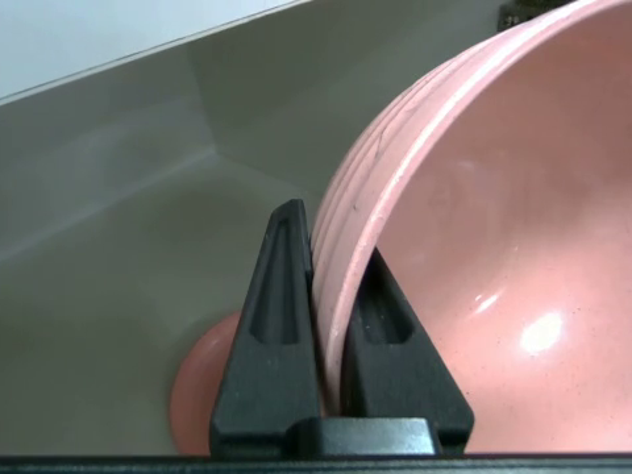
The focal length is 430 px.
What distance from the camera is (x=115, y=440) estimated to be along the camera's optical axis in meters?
0.338

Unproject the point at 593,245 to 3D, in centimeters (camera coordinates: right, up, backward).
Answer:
(10.1, -0.3, -16.6)

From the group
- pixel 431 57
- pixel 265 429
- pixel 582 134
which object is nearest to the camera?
pixel 265 429

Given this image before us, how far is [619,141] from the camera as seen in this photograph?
0.477 ft

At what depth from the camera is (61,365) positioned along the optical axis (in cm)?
38.4

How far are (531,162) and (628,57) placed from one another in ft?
0.128

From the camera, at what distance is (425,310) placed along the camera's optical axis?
163 millimetres

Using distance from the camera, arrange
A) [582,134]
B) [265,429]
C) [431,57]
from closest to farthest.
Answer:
[265,429], [582,134], [431,57]

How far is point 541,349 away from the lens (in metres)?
0.169

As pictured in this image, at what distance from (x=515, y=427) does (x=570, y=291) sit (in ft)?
0.178

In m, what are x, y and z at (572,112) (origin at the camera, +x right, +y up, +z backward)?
(0.078, 0.038, -0.139)

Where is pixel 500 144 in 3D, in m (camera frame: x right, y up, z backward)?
(0.060, 0.030, -0.147)

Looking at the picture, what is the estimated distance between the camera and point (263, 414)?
63 mm

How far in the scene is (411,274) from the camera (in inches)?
6.20

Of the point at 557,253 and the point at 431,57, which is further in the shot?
the point at 431,57

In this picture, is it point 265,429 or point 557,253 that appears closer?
point 265,429

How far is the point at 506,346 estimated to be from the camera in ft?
0.555

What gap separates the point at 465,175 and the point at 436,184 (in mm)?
11

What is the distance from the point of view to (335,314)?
78mm

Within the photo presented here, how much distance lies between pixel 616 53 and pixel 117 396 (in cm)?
39.6

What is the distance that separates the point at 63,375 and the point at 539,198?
0.401 m

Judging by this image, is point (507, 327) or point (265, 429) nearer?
point (265, 429)

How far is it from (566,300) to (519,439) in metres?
0.054
